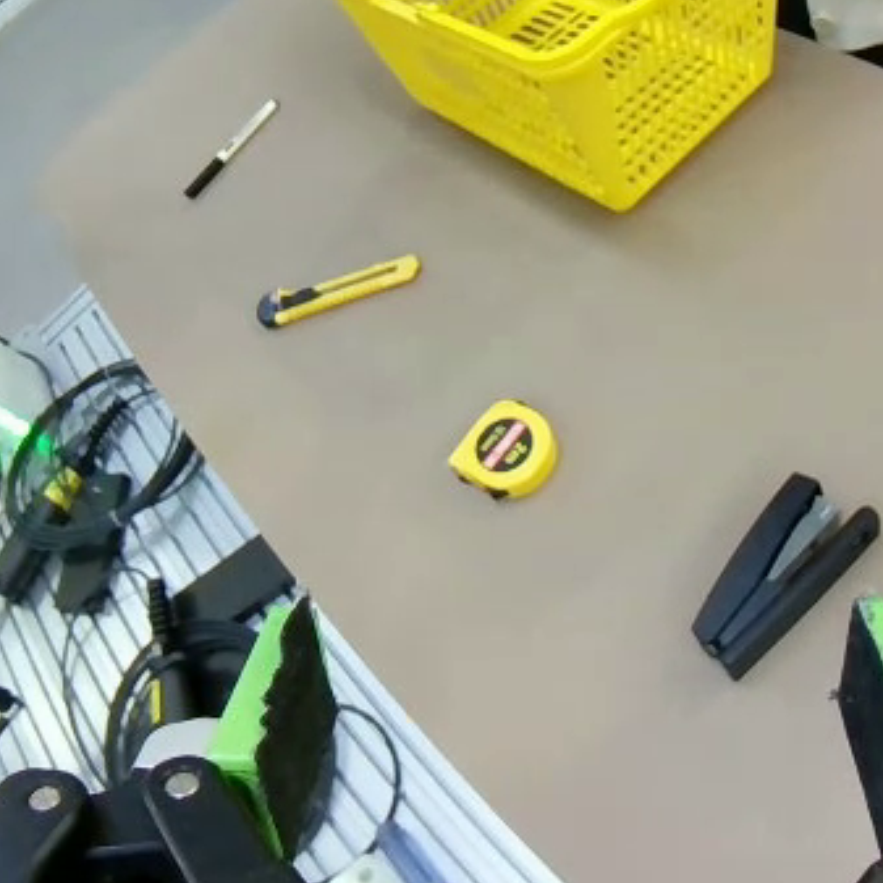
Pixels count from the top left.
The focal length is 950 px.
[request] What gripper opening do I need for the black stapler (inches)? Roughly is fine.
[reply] Close to 2 inches.
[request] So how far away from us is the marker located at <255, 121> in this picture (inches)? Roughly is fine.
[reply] 37 inches or so.
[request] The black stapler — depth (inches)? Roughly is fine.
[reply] About 20 inches.
